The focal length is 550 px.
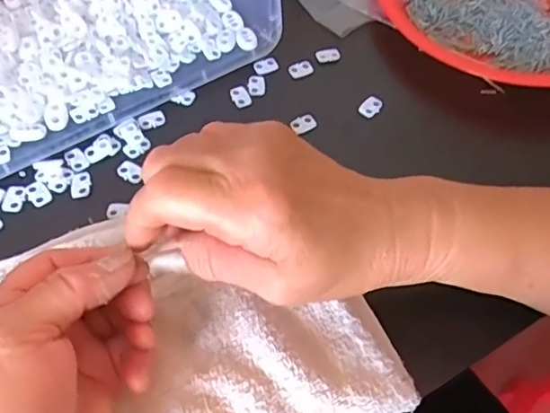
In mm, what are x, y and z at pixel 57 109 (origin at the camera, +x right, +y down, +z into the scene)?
(-148, -67, 379)

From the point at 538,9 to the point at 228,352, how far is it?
384mm

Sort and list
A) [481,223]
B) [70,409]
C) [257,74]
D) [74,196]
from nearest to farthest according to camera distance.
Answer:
[70,409] < [481,223] < [74,196] < [257,74]

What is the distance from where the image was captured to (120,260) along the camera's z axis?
0.823 ft

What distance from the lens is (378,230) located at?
0.792 ft

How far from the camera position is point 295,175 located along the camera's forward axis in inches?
8.95

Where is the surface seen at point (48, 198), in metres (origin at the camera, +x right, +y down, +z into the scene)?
(-0.148, -0.005, 0.362)

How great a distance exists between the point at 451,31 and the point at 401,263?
0.936 ft

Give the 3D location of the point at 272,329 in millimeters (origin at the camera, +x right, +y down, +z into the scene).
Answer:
(-1, 67, 299)

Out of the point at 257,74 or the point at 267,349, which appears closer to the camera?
the point at 267,349

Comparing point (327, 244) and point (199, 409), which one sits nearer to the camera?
point (327, 244)

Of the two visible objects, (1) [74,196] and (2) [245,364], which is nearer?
(2) [245,364]

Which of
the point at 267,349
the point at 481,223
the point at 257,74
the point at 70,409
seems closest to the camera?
the point at 70,409

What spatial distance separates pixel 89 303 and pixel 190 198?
66 mm

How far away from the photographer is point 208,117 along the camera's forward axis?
1.340 feet

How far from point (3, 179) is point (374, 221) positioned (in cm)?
25.3

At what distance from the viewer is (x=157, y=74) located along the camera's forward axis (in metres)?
0.407

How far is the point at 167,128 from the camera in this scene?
0.400m

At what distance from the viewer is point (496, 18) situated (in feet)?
1.487

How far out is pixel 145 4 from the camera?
17.06 inches

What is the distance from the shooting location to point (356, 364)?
0.293 metres

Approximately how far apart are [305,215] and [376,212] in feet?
0.129

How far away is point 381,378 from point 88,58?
0.967 feet
